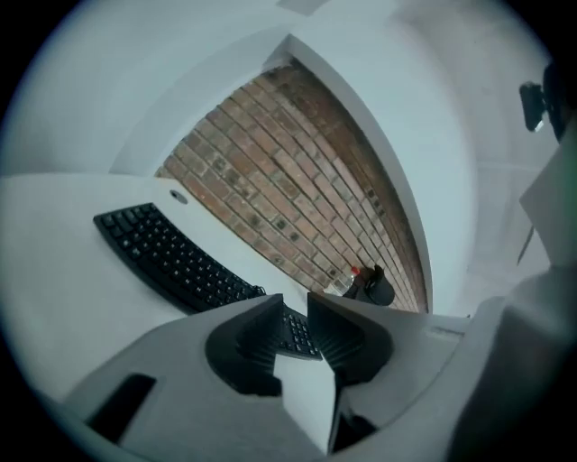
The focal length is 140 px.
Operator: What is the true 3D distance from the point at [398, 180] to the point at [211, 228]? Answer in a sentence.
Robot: My estimate is 84.6 centimeters.
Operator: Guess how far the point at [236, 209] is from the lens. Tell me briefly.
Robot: Close to 51.8 centimeters.
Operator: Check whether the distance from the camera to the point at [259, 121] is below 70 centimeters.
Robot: Yes.
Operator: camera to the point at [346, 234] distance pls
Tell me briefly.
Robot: Estimated at 67.1 centimeters.
